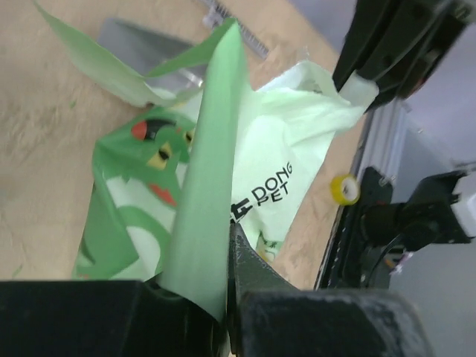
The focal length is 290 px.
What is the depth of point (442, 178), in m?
0.359
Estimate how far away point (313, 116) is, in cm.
16.4
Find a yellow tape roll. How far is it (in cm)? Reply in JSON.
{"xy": [344, 186], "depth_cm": 44.8}
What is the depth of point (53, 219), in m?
0.253
